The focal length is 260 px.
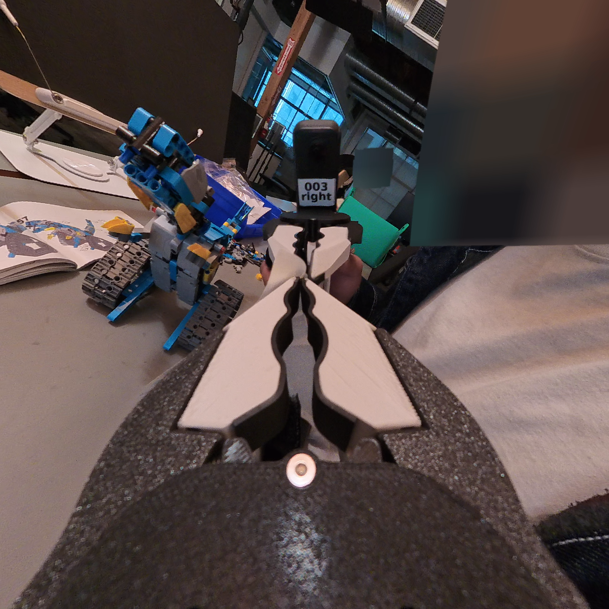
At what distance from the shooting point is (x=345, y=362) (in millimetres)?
81

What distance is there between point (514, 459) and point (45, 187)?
67.7 centimetres

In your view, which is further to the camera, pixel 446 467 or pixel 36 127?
pixel 36 127

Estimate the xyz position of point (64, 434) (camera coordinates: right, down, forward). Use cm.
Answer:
(-18.5, 10.0, 19.7)

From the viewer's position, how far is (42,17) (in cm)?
33.4

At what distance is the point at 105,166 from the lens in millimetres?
580

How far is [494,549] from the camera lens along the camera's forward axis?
0.137 feet

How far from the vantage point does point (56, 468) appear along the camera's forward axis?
7.13 inches

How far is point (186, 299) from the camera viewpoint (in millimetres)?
325

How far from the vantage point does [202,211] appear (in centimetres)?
21.8

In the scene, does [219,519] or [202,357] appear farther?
[202,357]

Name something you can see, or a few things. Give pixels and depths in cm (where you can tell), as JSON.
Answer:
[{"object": "open instruction booklet", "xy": [42, 240], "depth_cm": 31.3}, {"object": "blue parts bin", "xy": [238, 205]}]

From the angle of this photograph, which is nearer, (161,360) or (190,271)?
(190,271)

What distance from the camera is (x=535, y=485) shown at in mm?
154

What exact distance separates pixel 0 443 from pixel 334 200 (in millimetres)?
334

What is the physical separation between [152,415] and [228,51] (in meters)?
0.792

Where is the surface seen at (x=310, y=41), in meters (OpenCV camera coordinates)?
(0.109, -4.899, 4.763)

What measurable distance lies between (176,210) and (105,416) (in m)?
0.187
